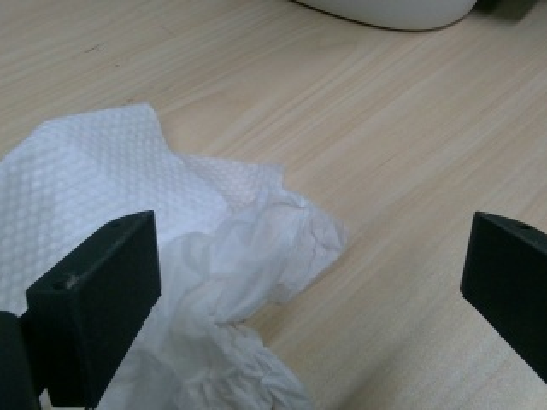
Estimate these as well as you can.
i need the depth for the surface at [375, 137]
~183 mm.
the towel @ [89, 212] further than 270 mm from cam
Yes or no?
No.
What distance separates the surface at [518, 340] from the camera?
~79 mm.
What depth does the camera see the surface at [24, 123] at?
~196 mm.
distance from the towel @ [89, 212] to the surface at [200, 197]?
~41 mm.
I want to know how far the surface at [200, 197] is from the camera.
~149 mm.
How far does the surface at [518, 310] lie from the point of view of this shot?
~79 mm.
